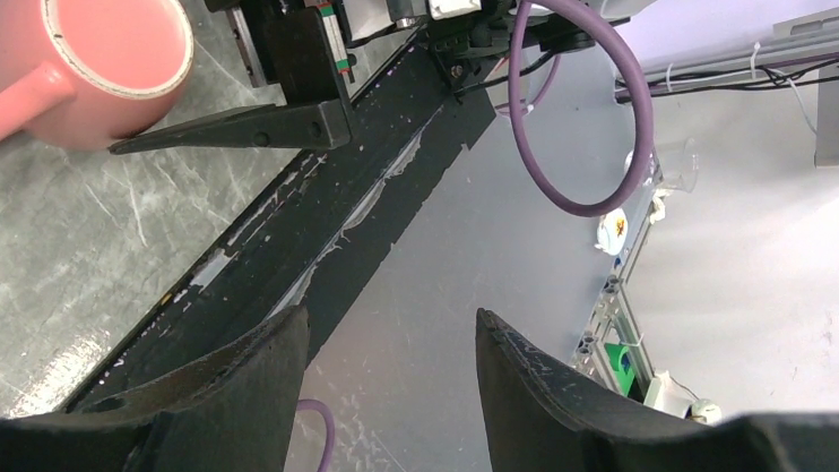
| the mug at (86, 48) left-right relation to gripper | left |
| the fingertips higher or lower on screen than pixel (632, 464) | higher |
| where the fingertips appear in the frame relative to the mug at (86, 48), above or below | below |
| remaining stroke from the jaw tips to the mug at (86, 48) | 4.4 in |
